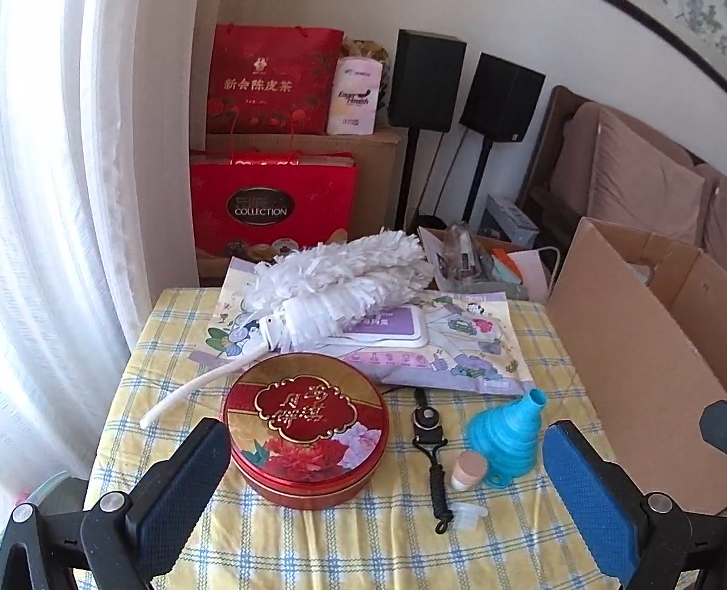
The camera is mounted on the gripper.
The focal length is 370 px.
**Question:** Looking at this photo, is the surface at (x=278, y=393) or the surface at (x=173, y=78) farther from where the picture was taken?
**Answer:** the surface at (x=173, y=78)

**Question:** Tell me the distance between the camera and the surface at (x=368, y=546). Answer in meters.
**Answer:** approx. 0.203 m

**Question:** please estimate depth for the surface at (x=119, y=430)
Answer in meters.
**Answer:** approx. 0.239 m

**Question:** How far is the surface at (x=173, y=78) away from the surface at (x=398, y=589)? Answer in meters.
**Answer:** approx. 0.540 m

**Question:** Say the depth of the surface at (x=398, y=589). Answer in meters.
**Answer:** approx. 0.178 m

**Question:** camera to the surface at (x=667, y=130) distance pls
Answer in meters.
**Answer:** approx. 0.953 m

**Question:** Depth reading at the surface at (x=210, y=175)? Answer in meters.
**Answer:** approx. 0.551 m

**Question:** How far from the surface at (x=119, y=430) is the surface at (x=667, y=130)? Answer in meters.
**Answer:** approx. 1.670 m

